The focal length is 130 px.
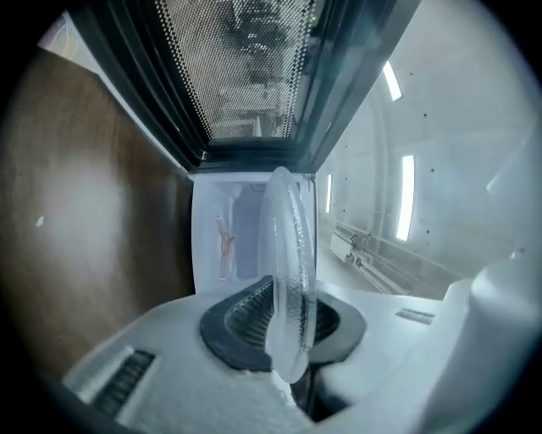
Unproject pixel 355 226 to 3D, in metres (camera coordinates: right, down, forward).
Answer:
(2.180, 0.297, 3.087)

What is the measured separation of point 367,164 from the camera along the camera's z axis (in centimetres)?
269.6

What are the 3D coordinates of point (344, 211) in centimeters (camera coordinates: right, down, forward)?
(214.2, -12.8, 360.6)

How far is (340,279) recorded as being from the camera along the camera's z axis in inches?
101.04

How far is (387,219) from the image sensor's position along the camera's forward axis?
214.4 cm

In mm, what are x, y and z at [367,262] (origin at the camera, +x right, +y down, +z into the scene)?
(1980, 984, 2251)

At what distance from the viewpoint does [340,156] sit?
3.801m

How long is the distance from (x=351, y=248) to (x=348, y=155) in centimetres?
278.1

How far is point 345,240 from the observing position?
278.4 centimetres

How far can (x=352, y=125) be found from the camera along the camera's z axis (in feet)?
10.137

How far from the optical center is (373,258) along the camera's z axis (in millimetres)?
2254

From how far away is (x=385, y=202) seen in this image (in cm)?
219.9

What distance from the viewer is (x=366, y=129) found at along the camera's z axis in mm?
2567
